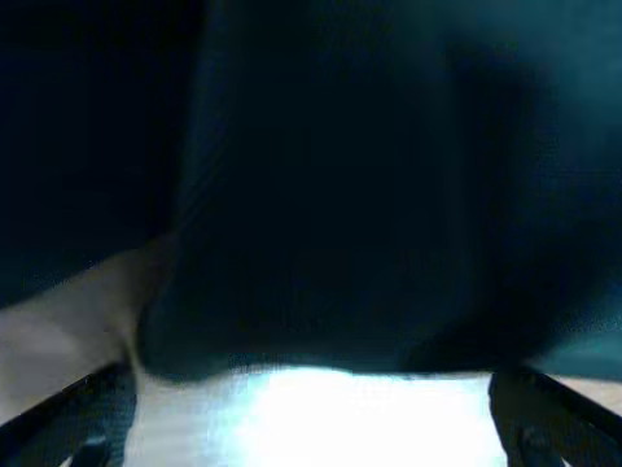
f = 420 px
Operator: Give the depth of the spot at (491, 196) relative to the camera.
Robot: roughly 9.5 cm
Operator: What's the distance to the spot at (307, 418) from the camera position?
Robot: roughly 10.8 cm
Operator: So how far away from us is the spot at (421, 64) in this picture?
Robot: roughly 8.4 cm
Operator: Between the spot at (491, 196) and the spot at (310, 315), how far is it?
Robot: roughly 4.9 cm
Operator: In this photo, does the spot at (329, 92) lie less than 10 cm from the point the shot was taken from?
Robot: yep
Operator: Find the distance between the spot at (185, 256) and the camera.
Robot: roughly 9.0 cm
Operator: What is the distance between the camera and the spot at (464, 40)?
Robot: roughly 8.4 cm
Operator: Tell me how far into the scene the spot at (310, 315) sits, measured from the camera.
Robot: roughly 9.5 cm
